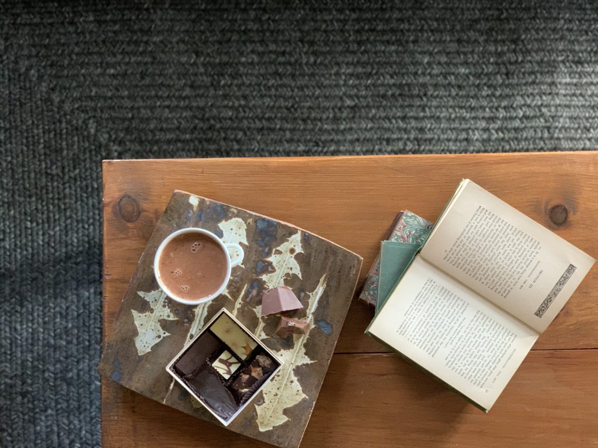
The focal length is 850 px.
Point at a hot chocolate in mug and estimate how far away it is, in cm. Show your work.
Position in the image: (194, 265)
Edge pixels: (155, 275), (243, 253)
Apparent size = sqrt((243 - 155)^2 + (275 - 253)^2) = 91 px
Real size: about 10.4 cm
Depth = focal length * real size / apparent size = 850 * 10.4 / 91 = 97.1 cm
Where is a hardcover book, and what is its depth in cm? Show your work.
Position in the image: (399, 234)
Edge pixels: (360, 300), (418, 216)
Apparent size = sqrt((418 - 360)^2 + (300 - 216)^2) = 102 px
Real size: about 12.3 cm
Depth = focal length * real size / apparent size = 850 * 12.3 / 102 = 102.5 cm
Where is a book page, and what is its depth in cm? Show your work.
Position in the image: (452, 332)
Edge pixels: (390, 294), (514, 371)
Apparent size = sqrt((514 - 390)^2 + (371 - 294)^2) = 146 px
Real size: about 17.2 cm
Depth = focal length * real size / apparent size = 850 * 17.2 / 146 = 100.1 cm
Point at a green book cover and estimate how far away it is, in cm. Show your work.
Position in the image: (393, 266)
Edge pixels: (376, 312), (403, 242)
Apparent size = sqrt((403 - 376)^2 + (312 - 242)^2) = 75 px
Real size: about 8.9 cm
Depth = focal length * real size / apparent size = 850 * 8.9 / 75 = 100.9 cm
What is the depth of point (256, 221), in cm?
101.8
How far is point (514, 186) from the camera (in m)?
1.05
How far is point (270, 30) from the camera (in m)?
1.36
